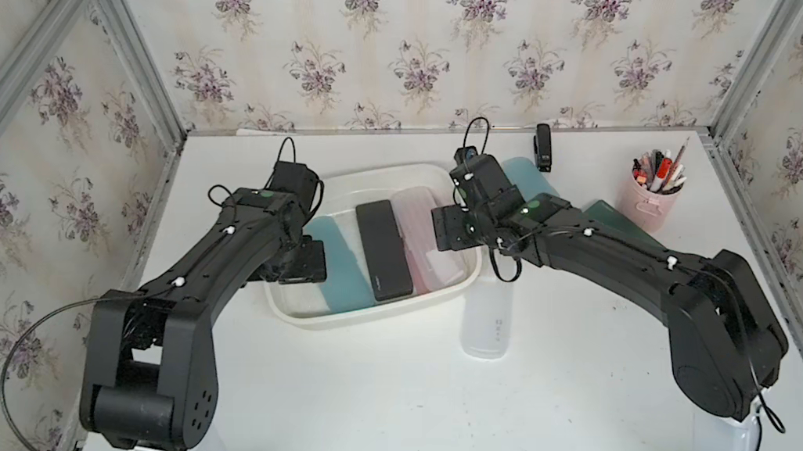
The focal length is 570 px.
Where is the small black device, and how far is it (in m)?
(543, 143), 1.184 m
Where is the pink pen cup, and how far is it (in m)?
(657, 178), 1.011 m
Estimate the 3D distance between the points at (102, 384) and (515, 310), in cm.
64.7
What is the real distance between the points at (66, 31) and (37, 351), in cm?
47.2
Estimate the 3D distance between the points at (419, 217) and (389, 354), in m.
0.251
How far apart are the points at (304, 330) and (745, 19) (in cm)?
97.4
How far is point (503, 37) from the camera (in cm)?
110.9
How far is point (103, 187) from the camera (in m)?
0.997
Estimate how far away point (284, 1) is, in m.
1.035
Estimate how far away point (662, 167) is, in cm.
100.8
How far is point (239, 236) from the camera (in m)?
0.593
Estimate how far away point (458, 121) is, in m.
1.258
